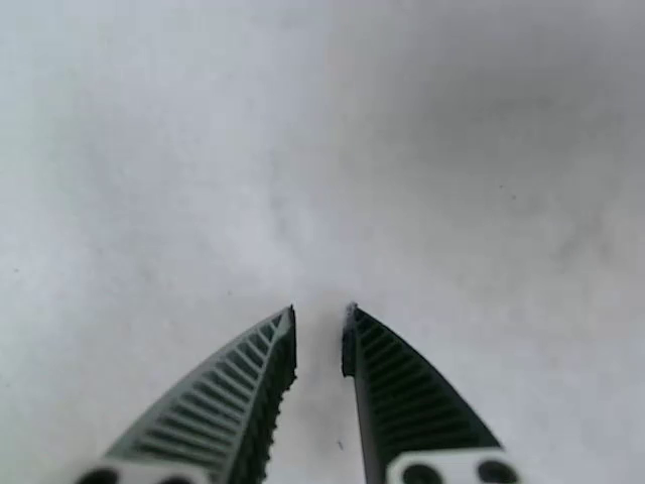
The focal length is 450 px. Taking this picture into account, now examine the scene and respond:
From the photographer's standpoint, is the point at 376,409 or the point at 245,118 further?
the point at 245,118

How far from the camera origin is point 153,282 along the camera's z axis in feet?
0.516

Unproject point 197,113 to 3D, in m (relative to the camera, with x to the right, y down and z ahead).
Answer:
(-0.042, -0.043, 0.152)

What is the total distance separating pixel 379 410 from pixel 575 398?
6.7 cm

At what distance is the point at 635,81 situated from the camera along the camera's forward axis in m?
0.119

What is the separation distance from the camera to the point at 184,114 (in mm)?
153

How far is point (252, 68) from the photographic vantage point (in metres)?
0.147

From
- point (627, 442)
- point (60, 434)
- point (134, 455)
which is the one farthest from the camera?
point (60, 434)

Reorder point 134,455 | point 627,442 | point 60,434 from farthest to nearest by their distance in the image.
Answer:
1. point 60,434
2. point 627,442
3. point 134,455

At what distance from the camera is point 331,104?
0.141m

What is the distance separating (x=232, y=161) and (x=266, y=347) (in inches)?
2.58

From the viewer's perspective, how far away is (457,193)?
13.2 centimetres

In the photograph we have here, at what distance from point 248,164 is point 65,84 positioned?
0.076 meters

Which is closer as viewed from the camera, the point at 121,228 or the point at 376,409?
the point at 376,409

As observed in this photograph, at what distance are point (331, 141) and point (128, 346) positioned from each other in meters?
0.099

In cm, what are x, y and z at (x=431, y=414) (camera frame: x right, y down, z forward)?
(2.2, 3.4, 9.0)

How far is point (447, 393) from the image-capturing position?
9.4cm

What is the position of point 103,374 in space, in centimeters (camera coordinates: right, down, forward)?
(-7.8, 4.7, 16.3)

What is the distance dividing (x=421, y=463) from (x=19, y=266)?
0.531 ft

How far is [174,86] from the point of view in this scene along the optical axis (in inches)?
6.05

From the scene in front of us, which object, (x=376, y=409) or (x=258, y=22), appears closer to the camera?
(x=376, y=409)

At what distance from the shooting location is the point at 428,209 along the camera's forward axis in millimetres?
134

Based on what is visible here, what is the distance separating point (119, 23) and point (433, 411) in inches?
6.24
